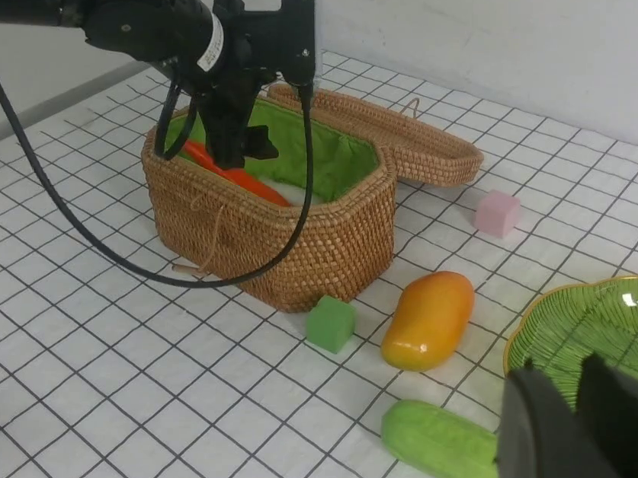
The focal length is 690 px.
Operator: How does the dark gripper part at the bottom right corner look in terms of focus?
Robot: Blurry
Operator: Depth to the gourd at 444,445, please.
Robot: The depth is 52.7 cm.
Operator: Need the closer of the spot at 141,16 and the spot at 571,131 to the camera.
Robot: The closer one is the spot at 141,16.
Operator: 140 cm — is the spot at 35,64 closer than that to the camera?
Robot: yep
Operator: Would you say the spot at 73,109 is behind the spot at 465,317, depth-wise, from the camera's view?
Robot: yep
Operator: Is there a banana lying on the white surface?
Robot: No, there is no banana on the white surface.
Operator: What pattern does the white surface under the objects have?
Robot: A grid of dark lines
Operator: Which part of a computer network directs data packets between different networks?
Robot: A router
